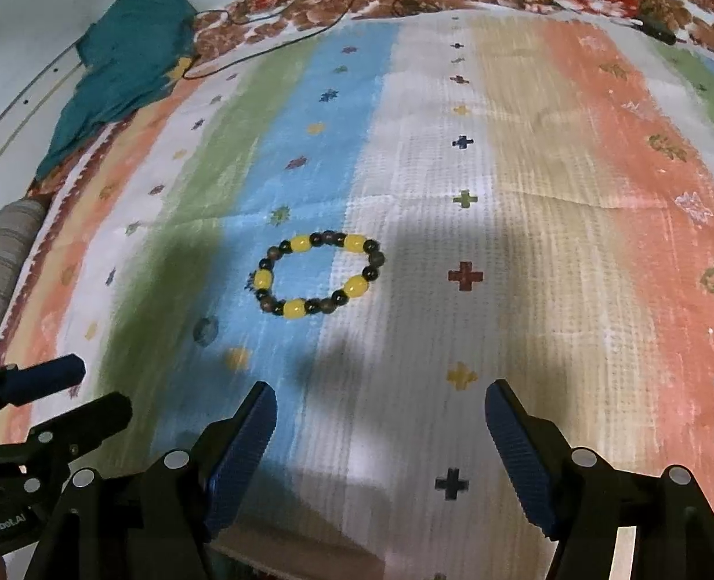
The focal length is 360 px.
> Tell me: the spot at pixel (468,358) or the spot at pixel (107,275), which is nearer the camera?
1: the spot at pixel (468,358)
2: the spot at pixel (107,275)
1
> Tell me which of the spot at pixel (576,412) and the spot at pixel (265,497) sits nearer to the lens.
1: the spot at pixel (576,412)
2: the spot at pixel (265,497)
1
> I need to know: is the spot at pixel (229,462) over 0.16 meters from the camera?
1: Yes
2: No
2
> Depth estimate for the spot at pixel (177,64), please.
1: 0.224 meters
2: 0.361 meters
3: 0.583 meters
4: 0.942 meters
3
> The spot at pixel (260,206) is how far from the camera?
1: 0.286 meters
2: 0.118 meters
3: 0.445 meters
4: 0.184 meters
1
